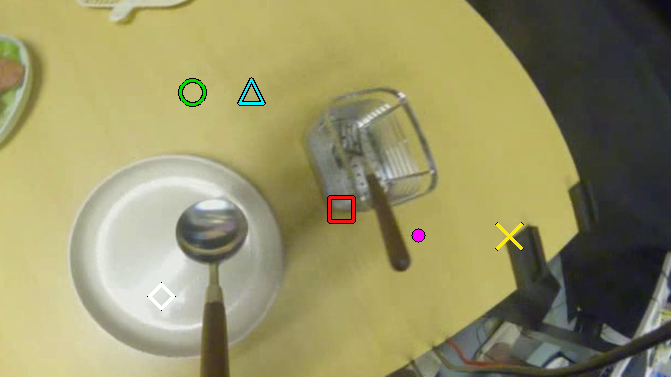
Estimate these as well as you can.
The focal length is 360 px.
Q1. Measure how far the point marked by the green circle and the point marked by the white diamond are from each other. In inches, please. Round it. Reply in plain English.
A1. Just about 10 inches.

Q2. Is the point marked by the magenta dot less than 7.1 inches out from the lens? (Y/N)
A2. N

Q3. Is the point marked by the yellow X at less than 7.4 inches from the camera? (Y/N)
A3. N

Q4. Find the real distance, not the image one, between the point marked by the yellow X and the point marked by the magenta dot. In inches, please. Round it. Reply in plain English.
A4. 6 inches or so.

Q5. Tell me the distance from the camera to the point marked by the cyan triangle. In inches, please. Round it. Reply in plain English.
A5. It's 15 inches away.

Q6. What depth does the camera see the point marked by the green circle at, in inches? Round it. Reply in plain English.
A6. Estimated at 14 inches.

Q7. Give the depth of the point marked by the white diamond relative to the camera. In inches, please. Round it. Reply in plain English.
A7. I'd say 12 inches.

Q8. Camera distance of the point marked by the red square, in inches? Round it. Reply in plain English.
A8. Estimated at 14 inches.

